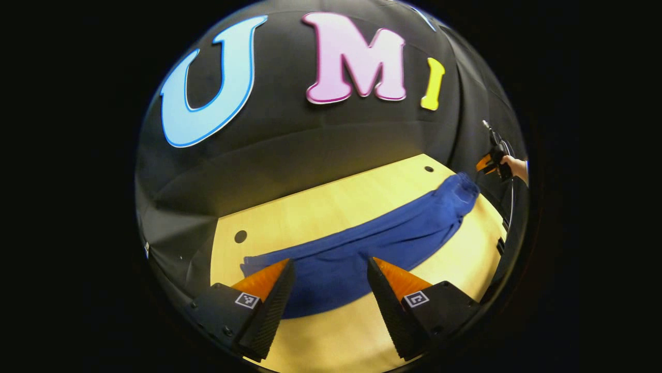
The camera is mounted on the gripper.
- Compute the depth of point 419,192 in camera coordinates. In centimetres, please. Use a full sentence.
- The z-distance from the camera to point 419,192 is 50.7 centimetres.
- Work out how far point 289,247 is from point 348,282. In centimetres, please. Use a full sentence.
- The real-world distance between point 289,247 and point 348,282 is approximately 18.3 centimetres.
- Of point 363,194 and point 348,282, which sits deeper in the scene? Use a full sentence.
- Depth comparison of point 363,194 and point 348,282: the farther is point 363,194.
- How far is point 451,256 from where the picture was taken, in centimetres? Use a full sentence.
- Point 451,256 has a depth from the camera of 29.6 centimetres.
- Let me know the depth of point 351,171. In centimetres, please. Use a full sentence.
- Point 351,171 lies at roughly 56.3 centimetres from the camera.
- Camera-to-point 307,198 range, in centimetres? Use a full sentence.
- The distance between the camera and point 307,198 comes out to 55.4 centimetres.
